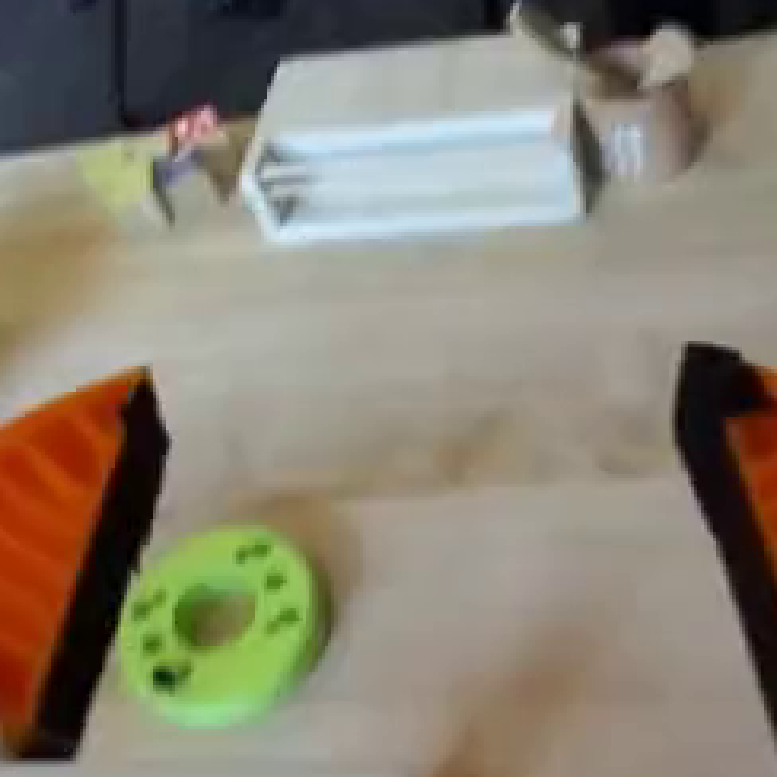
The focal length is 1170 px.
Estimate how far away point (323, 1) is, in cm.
261.4
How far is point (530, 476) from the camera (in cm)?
52.8
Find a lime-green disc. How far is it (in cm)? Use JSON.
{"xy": [224, 619], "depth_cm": 50.7}
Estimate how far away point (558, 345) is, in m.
0.577
